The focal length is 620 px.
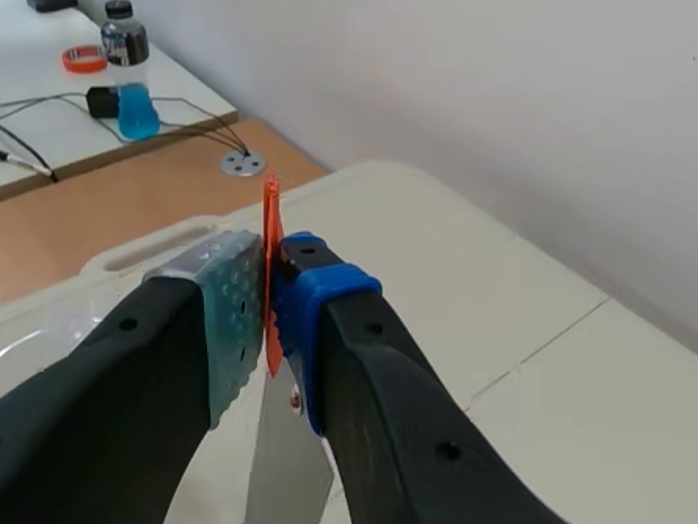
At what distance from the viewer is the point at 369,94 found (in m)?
0.863

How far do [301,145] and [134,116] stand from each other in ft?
0.950

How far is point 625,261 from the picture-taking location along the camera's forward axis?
0.654m

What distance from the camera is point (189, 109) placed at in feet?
3.649

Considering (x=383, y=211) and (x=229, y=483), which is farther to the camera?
(x=383, y=211)

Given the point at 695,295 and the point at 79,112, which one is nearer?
the point at 695,295

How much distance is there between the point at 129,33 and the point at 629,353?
81.8cm

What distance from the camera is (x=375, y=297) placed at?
102 millimetres

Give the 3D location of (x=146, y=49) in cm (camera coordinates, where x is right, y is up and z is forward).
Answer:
(-32.2, 33.9, 95.4)

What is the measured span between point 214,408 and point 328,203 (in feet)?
1.586

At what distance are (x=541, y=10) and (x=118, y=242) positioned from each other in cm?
61.8

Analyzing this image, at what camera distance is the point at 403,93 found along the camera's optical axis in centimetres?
80.8

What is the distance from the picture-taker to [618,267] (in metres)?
0.663

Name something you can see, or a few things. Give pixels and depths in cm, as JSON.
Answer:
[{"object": "small orange handle", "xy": [270, 278], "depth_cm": 12.9}]

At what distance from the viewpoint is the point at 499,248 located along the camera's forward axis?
0.557 metres

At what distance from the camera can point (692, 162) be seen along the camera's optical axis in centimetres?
55.6

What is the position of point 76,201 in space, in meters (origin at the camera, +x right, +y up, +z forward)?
(-0.416, 0.092, 0.917)
